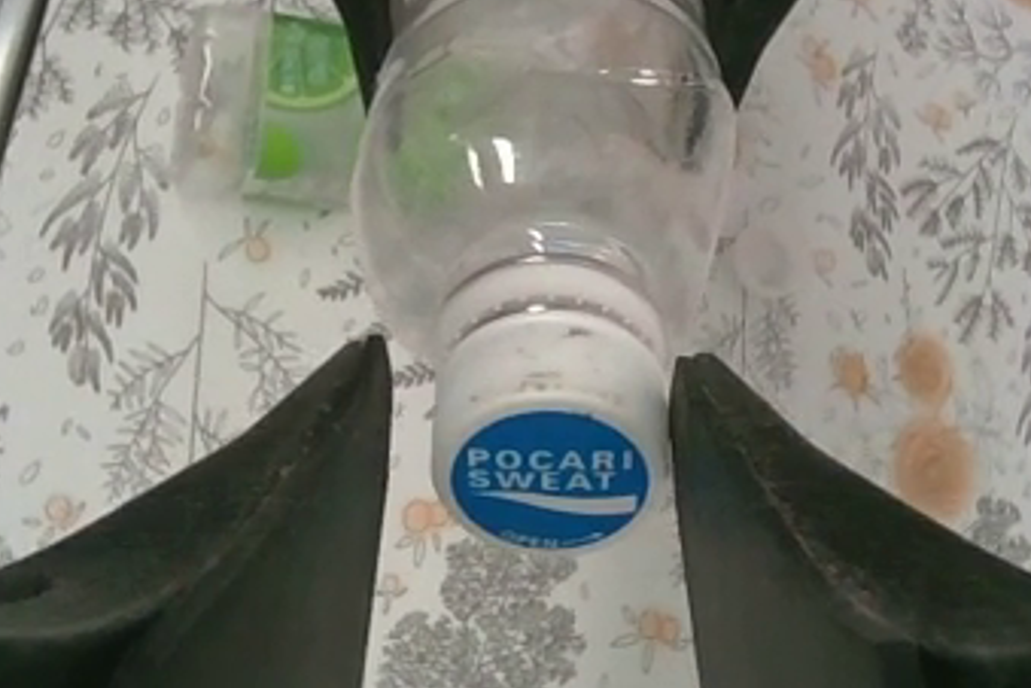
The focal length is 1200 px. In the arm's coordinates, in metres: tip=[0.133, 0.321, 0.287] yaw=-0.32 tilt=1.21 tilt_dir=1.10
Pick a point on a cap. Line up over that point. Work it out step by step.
Cap: pixel (551, 397)
Spot straight below the gripper: (527, 380)
Gap right in the picture: about -0.001 m
Gap up in the picture: about -0.003 m
Picture right, in the arm's axes = (cos(yaw), sin(yaw)) = (cos(-0.32), sin(-0.32)) = (0.949, -0.315)
Picture up, in the arm's axes = (-sin(yaw), cos(yaw)) = (0.315, 0.949)
Move = gap right * picture right + gap up * picture up = -0.001 * (0.949, -0.315) + (-0.003) * (0.315, 0.949) = (-0.002, -0.003) m
New position = tip + move = (0.133, 0.321) + (-0.002, -0.003) = (0.131, 0.318) m
Distance to move = sqrt((-0.002)^2 + (-0.003)^2) = 0.004 m
Already lined up (within 0.02 m)? 0.004 < 0.02, so yes
